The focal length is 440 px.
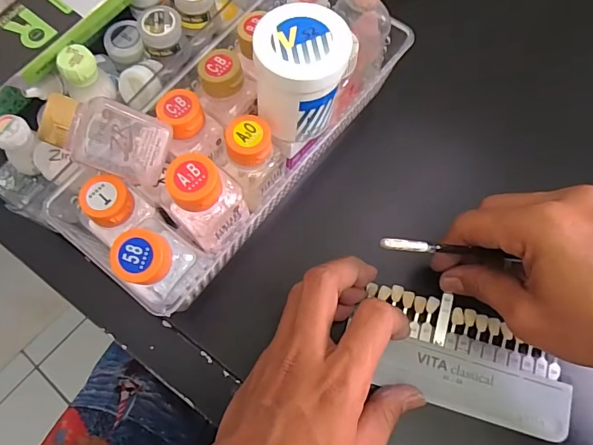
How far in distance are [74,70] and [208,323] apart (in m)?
0.207

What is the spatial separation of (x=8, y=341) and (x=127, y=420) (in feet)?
1.904

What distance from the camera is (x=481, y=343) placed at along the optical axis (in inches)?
12.24

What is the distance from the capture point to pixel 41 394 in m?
0.905

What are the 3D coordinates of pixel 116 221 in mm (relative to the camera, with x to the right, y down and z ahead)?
(-112, 0, 265)

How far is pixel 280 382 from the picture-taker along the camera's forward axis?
24.3 centimetres

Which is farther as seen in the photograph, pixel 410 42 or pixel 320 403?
pixel 410 42

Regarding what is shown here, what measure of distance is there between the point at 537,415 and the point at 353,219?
41.3 cm

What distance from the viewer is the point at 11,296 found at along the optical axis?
0.811 m

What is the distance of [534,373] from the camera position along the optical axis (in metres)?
0.305

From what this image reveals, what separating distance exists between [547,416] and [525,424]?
0.016m

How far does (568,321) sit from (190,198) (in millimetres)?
205

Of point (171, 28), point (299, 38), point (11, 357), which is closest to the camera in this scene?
point (299, 38)

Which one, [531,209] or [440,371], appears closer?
[531,209]

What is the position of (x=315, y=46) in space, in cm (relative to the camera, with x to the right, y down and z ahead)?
(1.0, -9.8, 25.7)

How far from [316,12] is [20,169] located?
0.250 metres

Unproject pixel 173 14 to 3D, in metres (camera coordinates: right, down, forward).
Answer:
(-0.094, -0.155, 0.334)

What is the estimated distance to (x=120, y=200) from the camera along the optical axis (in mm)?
264

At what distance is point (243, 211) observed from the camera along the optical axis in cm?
28.8

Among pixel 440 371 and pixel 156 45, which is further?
pixel 156 45

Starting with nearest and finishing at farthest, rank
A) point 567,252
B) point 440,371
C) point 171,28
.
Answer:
point 567,252, point 440,371, point 171,28

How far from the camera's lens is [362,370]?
0.238 metres

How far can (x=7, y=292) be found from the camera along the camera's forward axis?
80.3 cm
